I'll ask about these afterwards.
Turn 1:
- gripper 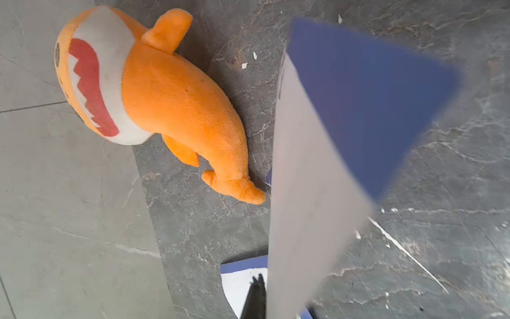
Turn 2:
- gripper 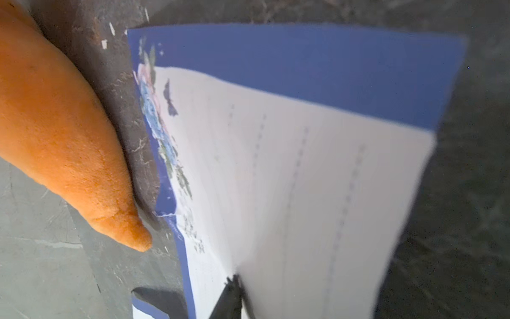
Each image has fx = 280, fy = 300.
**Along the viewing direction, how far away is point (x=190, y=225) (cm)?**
13

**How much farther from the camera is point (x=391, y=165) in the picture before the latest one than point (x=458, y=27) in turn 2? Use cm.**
12

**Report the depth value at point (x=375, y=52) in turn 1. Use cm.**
15

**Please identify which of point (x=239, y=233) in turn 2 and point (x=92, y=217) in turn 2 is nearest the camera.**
point (x=239, y=233) in turn 2

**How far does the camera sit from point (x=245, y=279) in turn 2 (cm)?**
9

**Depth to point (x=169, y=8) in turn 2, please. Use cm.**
9

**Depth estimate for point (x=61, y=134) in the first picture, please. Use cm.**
42

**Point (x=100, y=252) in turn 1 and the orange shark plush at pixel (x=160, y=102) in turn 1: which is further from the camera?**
point (x=100, y=252) in turn 1

